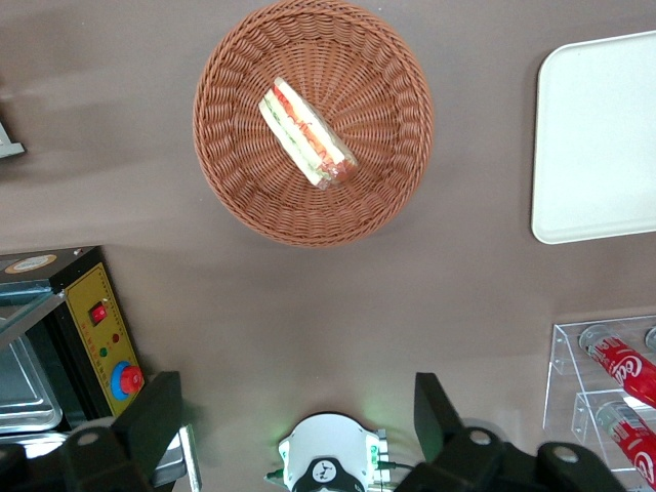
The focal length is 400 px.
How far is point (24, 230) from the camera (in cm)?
59.6
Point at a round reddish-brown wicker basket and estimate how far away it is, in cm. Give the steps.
Location: (344, 60)
Edges: (194, 123), (432, 123)
Span in the image = 432 − 194 = 238 px
Actual span ≈ 28.7 cm
Distance = focal length × actual span / span in the image = 400 × 28.7 / 238 = 48.2 cm
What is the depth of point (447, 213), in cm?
57.8
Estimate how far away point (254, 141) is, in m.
0.530
